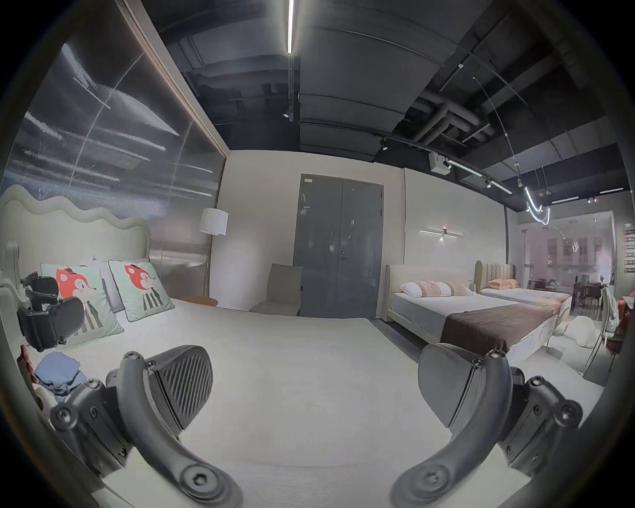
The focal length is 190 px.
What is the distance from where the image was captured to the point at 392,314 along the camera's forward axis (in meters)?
2.648

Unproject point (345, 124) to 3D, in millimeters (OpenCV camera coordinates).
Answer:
(384, -1786, 2155)

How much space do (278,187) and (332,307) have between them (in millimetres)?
2138

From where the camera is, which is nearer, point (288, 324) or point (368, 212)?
point (288, 324)

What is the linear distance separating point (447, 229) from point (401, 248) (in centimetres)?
120.9

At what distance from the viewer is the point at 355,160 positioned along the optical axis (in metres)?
3.034

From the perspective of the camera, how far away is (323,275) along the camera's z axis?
9.653ft

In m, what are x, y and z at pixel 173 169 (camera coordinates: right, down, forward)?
(-1.606, -0.957, 1.544)

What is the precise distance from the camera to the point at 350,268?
9.820 ft

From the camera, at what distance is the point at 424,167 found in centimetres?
320.1

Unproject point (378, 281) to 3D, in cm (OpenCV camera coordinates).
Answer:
(101.8, 44.1, 303.8)

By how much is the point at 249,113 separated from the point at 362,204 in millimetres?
2873

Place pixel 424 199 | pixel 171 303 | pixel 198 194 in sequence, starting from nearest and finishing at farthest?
pixel 171 303 < pixel 198 194 < pixel 424 199

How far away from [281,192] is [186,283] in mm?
1972

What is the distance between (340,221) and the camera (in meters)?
2.987

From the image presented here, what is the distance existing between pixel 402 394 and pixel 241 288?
2.708m

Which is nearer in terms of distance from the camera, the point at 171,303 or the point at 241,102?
the point at 171,303

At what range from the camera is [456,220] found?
10.484ft

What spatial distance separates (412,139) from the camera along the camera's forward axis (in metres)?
2.890

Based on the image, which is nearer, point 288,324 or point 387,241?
point 288,324

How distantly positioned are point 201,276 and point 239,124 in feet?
9.452

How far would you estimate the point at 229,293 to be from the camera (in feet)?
8.930

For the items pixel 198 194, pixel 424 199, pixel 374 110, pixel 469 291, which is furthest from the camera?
pixel 424 199
